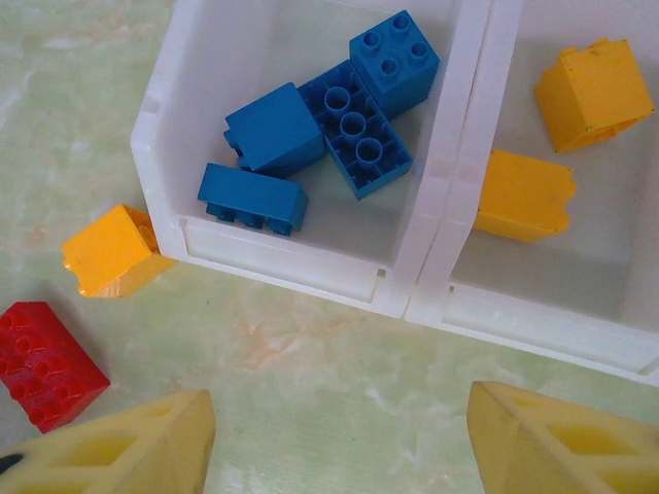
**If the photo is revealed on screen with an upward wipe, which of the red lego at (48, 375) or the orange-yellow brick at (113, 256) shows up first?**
the red lego

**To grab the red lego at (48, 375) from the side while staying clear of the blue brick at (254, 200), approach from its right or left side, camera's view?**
left

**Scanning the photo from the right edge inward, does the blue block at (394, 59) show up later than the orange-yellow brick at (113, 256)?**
no

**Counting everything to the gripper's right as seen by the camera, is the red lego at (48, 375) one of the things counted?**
no

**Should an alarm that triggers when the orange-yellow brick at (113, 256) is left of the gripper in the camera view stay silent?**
no

